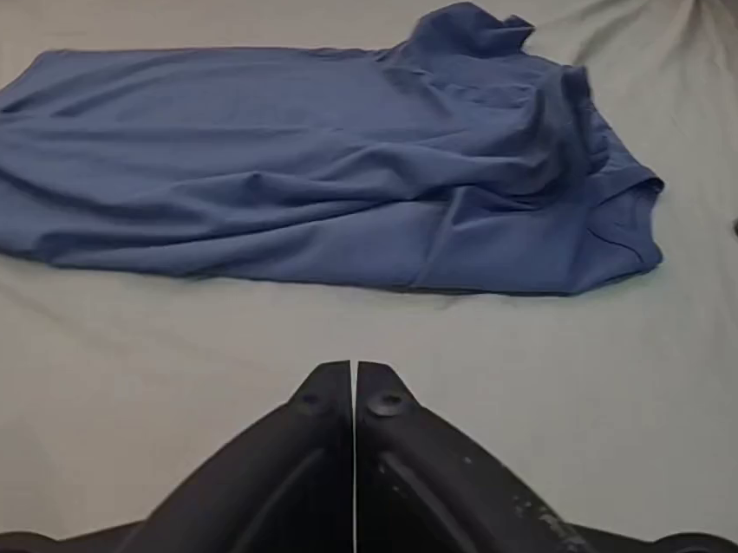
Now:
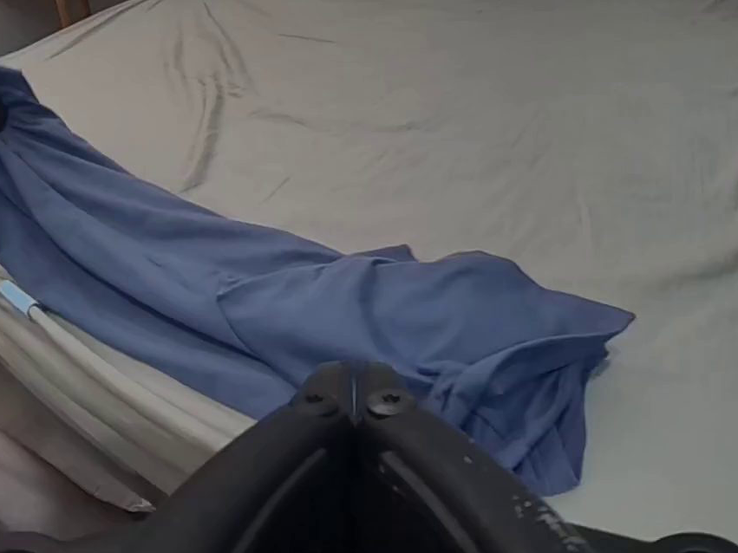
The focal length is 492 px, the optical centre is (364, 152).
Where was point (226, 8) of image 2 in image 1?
[8, 13]
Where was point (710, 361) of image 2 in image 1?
[446, 376]
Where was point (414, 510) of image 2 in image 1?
on the gripper
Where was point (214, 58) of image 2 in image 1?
out of view
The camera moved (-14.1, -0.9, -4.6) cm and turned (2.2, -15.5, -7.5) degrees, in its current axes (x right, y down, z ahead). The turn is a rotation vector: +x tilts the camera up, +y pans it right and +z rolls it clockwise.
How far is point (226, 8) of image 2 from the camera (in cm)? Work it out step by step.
In image 1: (8, 13)
Lens distortion: too large to triangulate
Estimated depth ≈ 103.4 cm
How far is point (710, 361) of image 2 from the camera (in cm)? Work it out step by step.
In image 1: (446, 376)
Lens distortion: too large to triangulate
Estimated depth ≈ 24.8 cm
